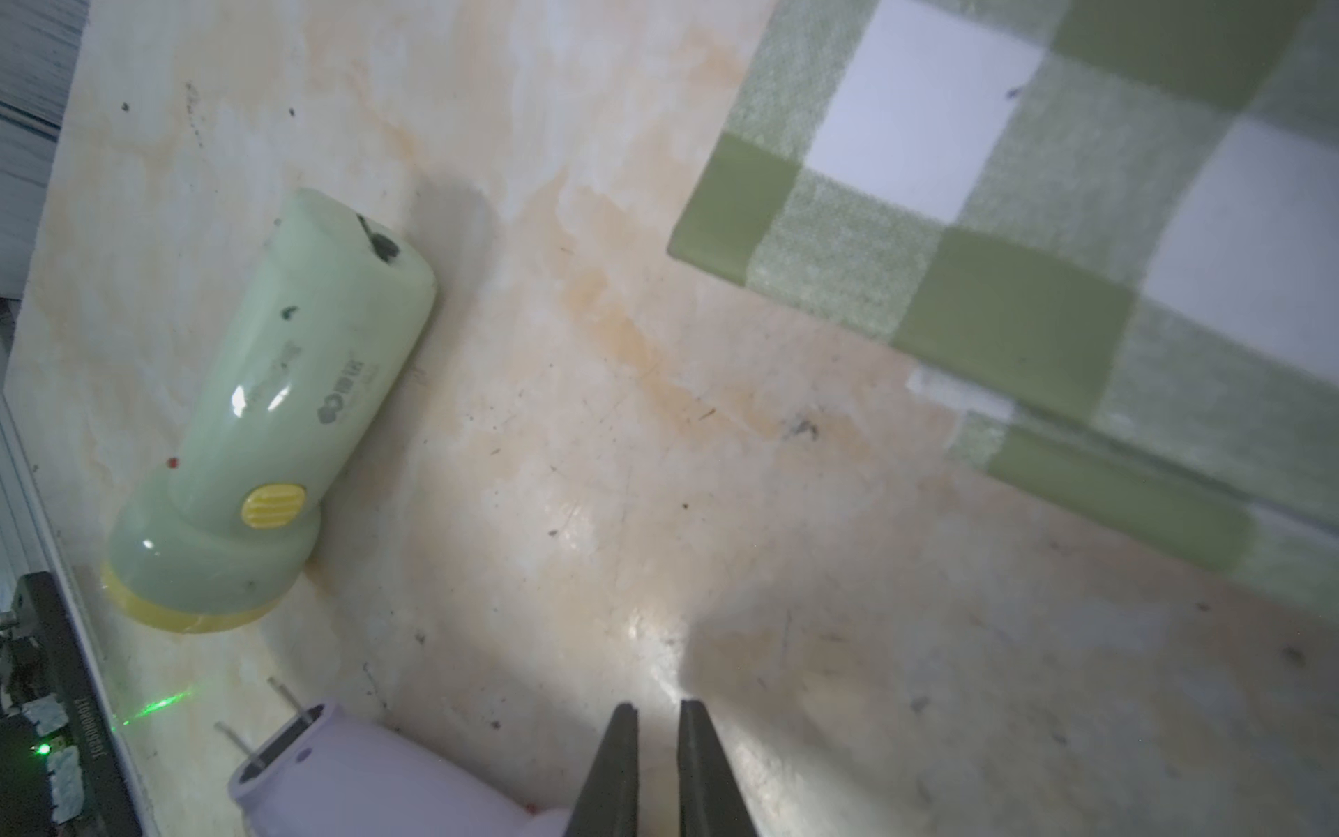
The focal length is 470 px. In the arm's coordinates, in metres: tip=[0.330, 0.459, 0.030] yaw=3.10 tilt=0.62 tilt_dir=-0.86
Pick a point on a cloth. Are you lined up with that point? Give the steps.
Cloth: pixel (1039, 187)
Where the gripper would land if lowered vertically: (688, 683)
Offset right in the image ≈ 0.058 m
Offset up in the image ≈ 0.087 m
Image right, in the arm's axes = (cos(yaw), sin(yaw)) = (cos(3.10), sin(3.10)) = (-0.999, 0.042)
Image up, in the arm's axes = (-sin(yaw), cos(yaw)) = (-0.042, -0.999)
Move = offset right × image right + offset up × image up = 0.058 × (-0.999, 0.042) + 0.087 × (-0.042, -0.999) = (-0.062, -0.084) m
Target = tip + move = (0.330, 0.459) + (-0.062, -0.084) = (0.268, 0.375) m
Distance to move = √((-0.062)² + (-0.084)²) = 0.104 m
Lined up (within 0.02 m)? 0.104 ≥ 0.02, so no
